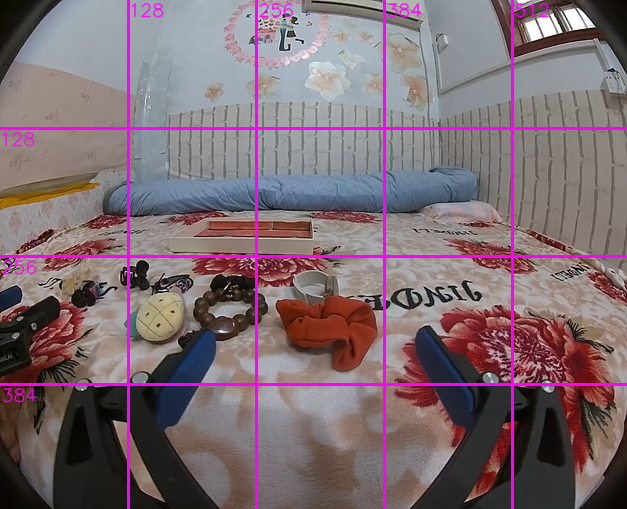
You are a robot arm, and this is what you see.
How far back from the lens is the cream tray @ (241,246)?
0.484 metres
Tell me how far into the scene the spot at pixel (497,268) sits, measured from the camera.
0.434 metres
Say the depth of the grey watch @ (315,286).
0.366 metres
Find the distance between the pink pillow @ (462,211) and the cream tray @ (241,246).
0.967 metres
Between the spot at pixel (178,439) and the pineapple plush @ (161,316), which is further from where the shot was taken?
the pineapple plush @ (161,316)
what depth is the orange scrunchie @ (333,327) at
0.195 metres
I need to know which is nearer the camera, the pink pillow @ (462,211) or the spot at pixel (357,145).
the pink pillow @ (462,211)
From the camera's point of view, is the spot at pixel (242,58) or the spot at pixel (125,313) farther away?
the spot at pixel (242,58)
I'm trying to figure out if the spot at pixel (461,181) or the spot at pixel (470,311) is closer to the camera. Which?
the spot at pixel (470,311)
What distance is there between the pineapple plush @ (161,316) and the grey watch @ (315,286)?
0.228 metres
